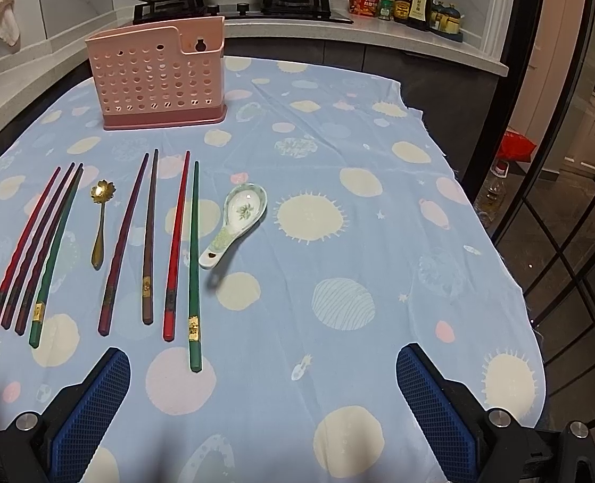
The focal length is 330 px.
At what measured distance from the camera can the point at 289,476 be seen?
0.155 metres

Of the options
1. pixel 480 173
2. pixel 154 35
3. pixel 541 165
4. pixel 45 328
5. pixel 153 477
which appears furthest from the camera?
pixel 480 173

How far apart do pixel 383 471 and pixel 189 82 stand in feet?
1.498

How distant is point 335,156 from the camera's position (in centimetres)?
38.5

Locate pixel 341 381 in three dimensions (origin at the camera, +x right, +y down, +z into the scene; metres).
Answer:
(0.030, 0.091, 0.202)

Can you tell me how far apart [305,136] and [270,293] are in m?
0.245

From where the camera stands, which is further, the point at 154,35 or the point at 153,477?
the point at 154,35

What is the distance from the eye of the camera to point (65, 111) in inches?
17.85

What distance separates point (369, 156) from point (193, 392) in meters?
0.330

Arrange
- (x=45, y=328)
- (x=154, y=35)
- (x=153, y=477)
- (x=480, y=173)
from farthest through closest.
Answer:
(x=480, y=173) > (x=154, y=35) > (x=45, y=328) > (x=153, y=477)

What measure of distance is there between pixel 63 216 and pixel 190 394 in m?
0.238

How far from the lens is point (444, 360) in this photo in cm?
21.7

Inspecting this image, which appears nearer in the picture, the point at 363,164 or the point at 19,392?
the point at 19,392

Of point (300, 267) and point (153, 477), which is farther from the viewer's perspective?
point (300, 267)

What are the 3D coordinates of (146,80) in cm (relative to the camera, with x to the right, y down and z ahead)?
(-19.4, -21.7, 36.7)

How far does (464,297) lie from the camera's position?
0.260 metres

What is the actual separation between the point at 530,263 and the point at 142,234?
1.715 m

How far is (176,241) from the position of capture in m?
0.271

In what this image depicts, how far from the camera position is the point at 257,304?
0.237 m

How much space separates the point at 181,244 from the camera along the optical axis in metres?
0.271

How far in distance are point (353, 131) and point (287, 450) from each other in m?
0.395

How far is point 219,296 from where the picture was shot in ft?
0.785

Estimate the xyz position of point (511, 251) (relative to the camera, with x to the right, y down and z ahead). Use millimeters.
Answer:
(1075, 33, 1398)
